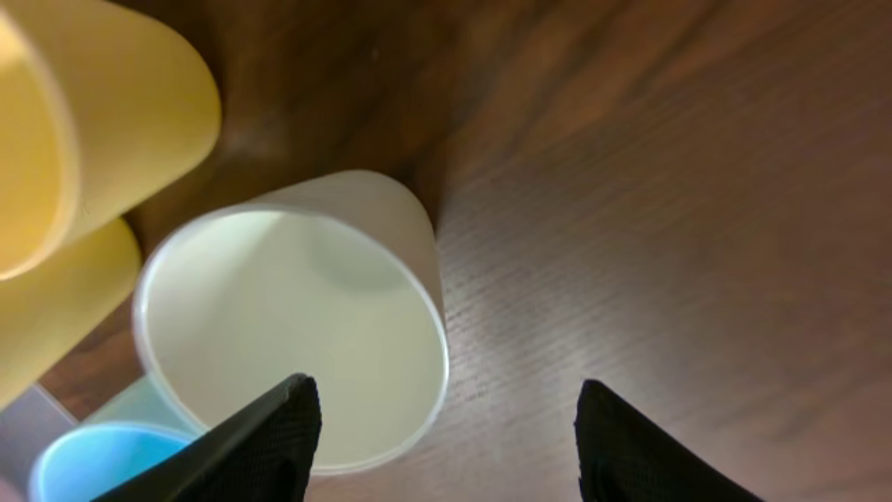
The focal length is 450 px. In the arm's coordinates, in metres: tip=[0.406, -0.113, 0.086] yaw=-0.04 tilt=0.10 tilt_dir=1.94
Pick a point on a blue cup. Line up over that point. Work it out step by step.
Blue cup: pixel (101, 455)
Where the gripper would land: (452, 255)
Offset right in the picture ≈ -0.103 m
Offset up in the picture ≈ -0.040 m
Picture right, in the arm's axes = (cos(yaw), sin(yaw)) = (cos(-0.04), sin(-0.04)) = (0.999, -0.040)
Picture up, in the arm's axes = (-sin(yaw), cos(yaw)) = (0.040, 0.999)
Move = offset right × picture right + offset up × picture up = -0.103 × (0.999, -0.040) + (-0.040) × (0.040, 0.999) = (-0.104, -0.036) m
Target = tip + move = (0.406, -0.113) + (-0.104, -0.036) = (0.302, -0.149) m
Length of the move = √((-0.104)² + (-0.036)²) = 0.110 m
Lined up before moving (within 0.02 m)? 0.110 ≥ 0.02, so no
